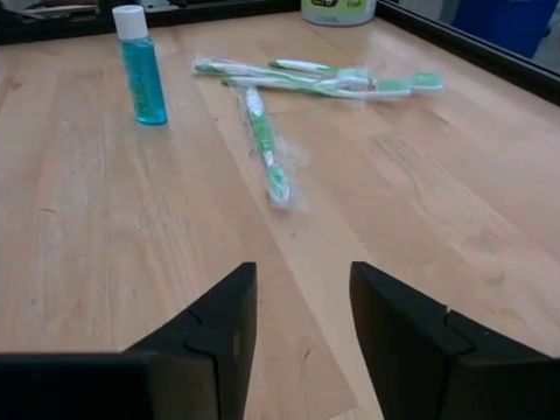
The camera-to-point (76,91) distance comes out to 14.7 inches.
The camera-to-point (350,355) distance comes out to 6.7 inches.
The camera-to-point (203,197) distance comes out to 9.9 inches.
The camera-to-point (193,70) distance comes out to 16.3 inches.
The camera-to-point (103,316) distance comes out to 7.2 inches.
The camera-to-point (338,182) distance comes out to 10.4 inches.
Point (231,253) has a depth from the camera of 8.5 inches.
